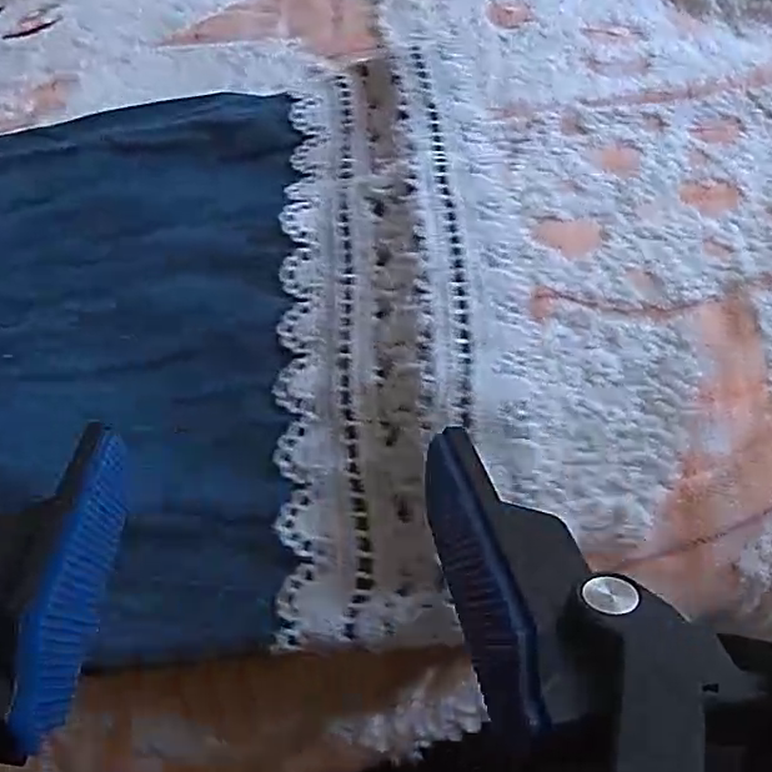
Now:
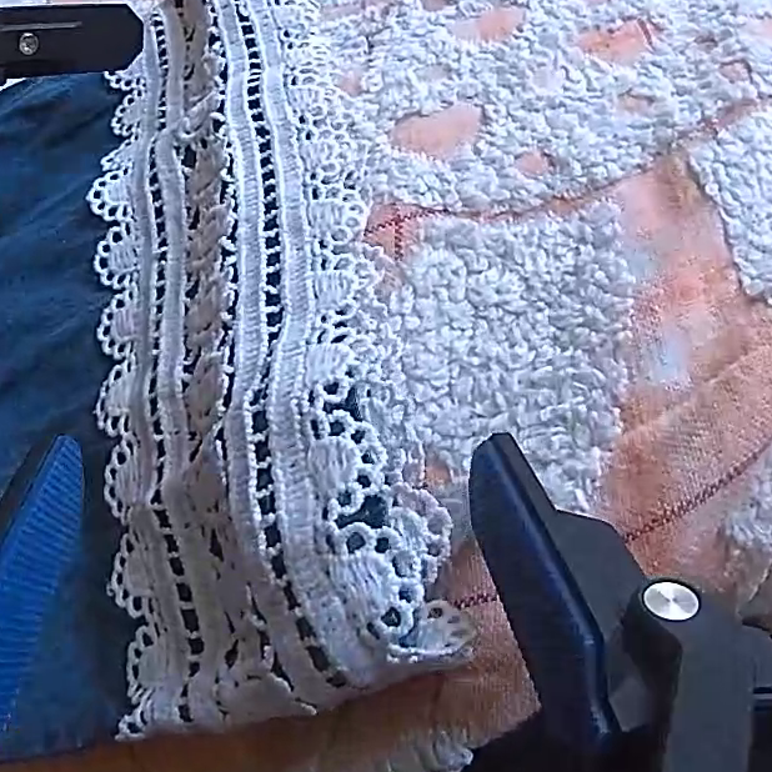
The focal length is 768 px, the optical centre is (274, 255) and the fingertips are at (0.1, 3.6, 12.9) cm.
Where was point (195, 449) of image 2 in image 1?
[391, 435]
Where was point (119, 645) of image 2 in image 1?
[276, 577]
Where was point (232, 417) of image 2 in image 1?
[437, 414]
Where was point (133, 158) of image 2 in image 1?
[320, 195]
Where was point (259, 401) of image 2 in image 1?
[463, 405]
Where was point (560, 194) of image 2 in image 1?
[656, 304]
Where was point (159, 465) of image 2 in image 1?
[351, 443]
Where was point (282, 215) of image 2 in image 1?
[468, 273]
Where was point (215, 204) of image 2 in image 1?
[406, 251]
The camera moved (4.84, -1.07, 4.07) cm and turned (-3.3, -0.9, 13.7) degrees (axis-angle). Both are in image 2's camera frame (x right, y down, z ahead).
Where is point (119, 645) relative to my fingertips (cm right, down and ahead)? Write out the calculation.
Match in image 1: (276, 577)
Lens distortion: too large to triangulate
Estimated depth ~ 13.6 cm
Right of the camera ~ -3.1 cm
Down from the camera ~ 7.7 cm
Offset = (right, down, depth) - fingertips = (-3.1, 7.7, 13.6) - (0.1, 3.6, 12.9) = (-3.2, 4.1, 0.7) cm
If I closed now, would that point be between the fingertips? no
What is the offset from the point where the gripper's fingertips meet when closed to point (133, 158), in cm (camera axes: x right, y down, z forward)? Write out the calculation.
Match in image 1: (320, 195)
Lens distortion: small
Corrected for the turn = (320, 195) rotated by (3.3, 0.9, -13.7) degrees = (311, 140)
Shift in x = 311 - 133 = 178 px
Pixels from centre = 311 - 274 = 37 px
Depth = (focal length * move right - pixels from centre * move ahead) / shift = (768 * 4.84 - 37 * 4.07) / 178 = (3717.12 - 150.59) / 178 = 3566.53 / 178 = 20.0 cm
Right of the camera = (x - centre x) * depth / focal length = (133 - 274) * 20.0 / 768 = -3.7 cm
Down from the camera = (y - centre y) * depth / focal length = (158 - 255) * 20.0 / 768 = -2.5 cm
Offset = (right, down, depth) - fingertips = (-3.7, -2.5, 20.0) - (0.1, 3.6, 12.9) = (-3.8, -6.1, 7.1) cm
If I closed now, would that point be between the fingertips? no
